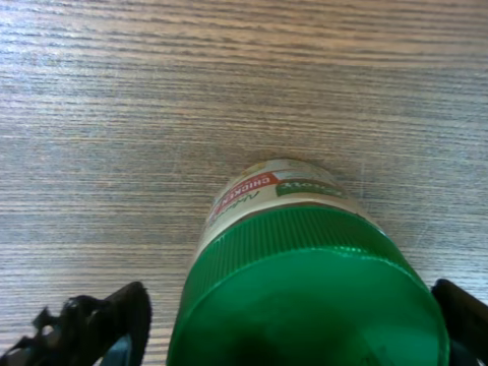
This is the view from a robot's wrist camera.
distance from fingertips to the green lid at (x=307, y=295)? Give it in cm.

2.7 cm

